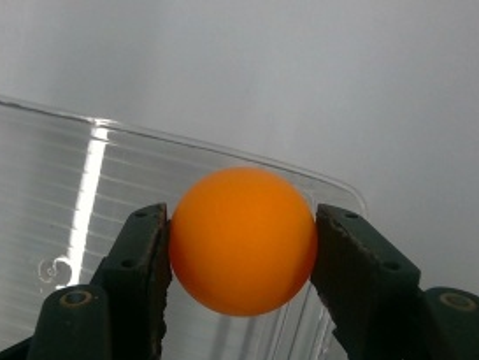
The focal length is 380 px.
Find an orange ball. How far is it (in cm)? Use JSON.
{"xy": [243, 232], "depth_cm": 7.9}
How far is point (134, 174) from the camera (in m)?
0.205
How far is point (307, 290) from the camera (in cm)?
20.6
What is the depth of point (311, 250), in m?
0.087
